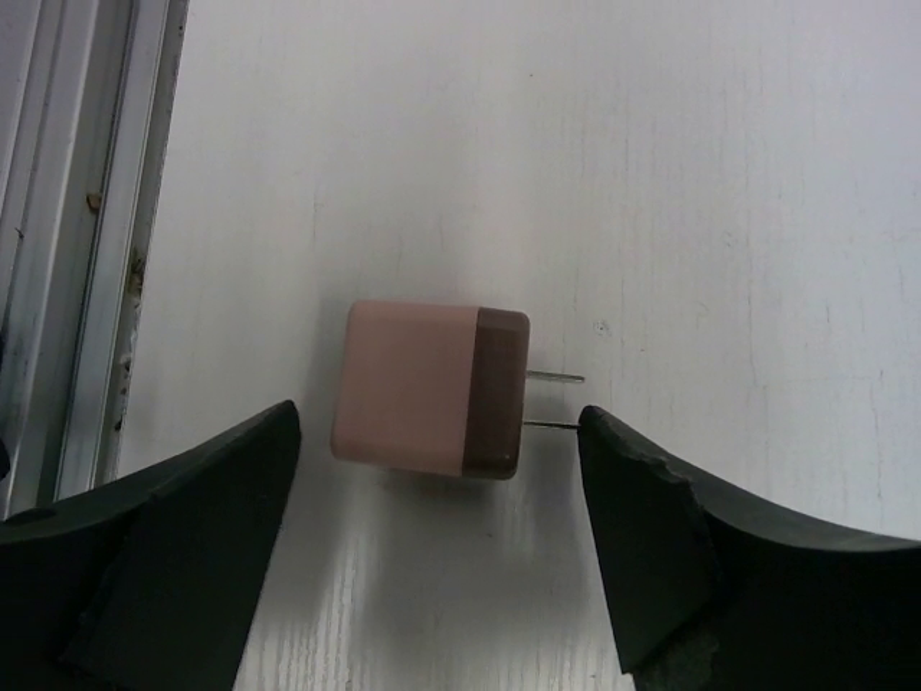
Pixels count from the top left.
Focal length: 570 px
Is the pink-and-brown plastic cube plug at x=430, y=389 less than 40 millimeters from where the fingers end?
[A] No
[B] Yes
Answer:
[B] Yes
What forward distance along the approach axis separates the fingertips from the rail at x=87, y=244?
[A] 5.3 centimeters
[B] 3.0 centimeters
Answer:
[A] 5.3 centimeters
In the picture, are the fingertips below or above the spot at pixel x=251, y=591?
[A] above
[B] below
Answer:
[A] above
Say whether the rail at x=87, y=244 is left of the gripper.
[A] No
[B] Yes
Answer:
[B] Yes
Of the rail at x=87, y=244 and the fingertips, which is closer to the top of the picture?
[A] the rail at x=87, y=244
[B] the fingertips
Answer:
[A] the rail at x=87, y=244
